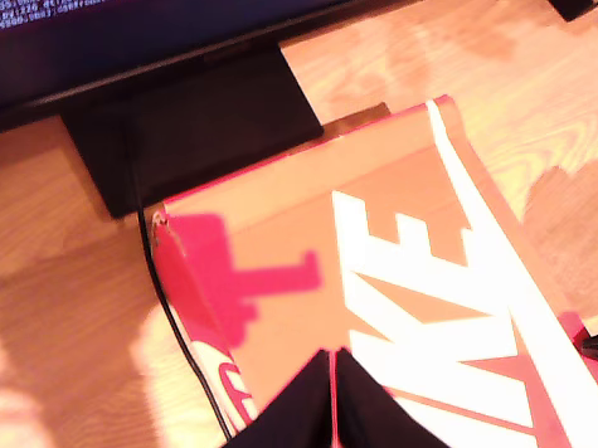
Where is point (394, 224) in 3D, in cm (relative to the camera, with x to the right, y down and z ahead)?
(6.0, 0.0, 35.4)

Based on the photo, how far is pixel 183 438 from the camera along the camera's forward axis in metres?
0.390

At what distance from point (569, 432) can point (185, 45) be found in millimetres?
322

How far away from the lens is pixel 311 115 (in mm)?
485

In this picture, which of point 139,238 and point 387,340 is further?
point 139,238

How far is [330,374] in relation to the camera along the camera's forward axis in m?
0.114

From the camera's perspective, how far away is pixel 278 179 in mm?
338

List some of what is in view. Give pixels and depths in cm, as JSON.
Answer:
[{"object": "white-lettered lid", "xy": [443, 310], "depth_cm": 34.3}]

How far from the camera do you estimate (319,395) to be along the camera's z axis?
0.105 meters

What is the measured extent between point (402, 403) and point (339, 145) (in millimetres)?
159

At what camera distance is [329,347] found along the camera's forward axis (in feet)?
1.049

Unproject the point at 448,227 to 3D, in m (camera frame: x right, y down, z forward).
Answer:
(0.096, 0.002, 0.363)

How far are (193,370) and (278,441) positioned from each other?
1.089ft

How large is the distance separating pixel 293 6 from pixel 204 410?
0.276 m

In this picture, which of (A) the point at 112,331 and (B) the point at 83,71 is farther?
(A) the point at 112,331

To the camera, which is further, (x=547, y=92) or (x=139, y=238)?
(x=547, y=92)

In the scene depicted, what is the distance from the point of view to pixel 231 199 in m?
0.328

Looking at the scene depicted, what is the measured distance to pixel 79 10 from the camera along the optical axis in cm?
27.4
